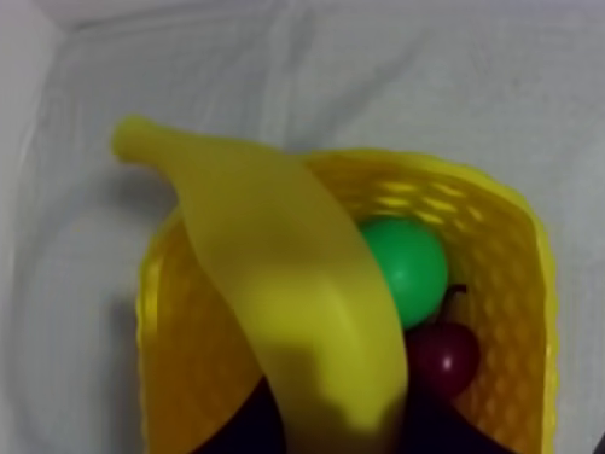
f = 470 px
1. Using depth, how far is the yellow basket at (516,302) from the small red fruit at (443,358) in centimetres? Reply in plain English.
It comes to 5.9 cm.
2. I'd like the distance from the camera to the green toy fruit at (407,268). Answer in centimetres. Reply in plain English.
Roughly 24.8 cm from the viewpoint.
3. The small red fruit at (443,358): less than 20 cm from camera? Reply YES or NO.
NO
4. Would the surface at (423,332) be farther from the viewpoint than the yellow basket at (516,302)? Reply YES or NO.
YES
